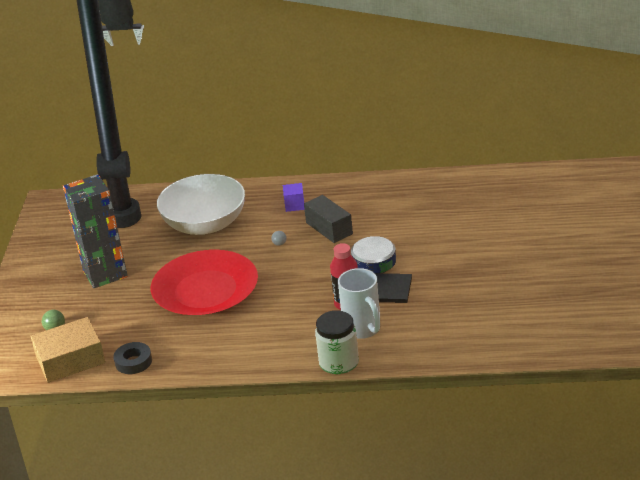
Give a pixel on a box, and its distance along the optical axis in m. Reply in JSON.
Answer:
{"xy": [95, 230], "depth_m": 2.625}

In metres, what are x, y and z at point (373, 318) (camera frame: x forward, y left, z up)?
(2.477, -0.095, -0.140)

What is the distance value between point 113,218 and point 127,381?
0.342 m

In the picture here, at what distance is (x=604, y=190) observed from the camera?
2.803m

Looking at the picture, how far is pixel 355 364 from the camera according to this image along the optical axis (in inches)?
95.19

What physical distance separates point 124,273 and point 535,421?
4.363 ft

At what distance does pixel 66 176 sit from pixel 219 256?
85.28 inches

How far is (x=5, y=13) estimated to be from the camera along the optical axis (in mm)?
5874

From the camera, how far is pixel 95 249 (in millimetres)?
2646

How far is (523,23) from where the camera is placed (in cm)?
524.3

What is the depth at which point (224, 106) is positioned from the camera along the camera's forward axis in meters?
5.050

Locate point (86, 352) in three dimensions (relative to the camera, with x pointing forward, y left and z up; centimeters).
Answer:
(247.2, 41.5, -20.0)

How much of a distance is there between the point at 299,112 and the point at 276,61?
412mm

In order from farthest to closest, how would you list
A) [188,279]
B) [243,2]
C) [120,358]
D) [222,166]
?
[243,2] > [222,166] > [188,279] > [120,358]

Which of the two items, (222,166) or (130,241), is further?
(222,166)

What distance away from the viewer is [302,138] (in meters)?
4.816

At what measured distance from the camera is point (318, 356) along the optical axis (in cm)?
242.2

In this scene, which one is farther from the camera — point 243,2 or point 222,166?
point 243,2
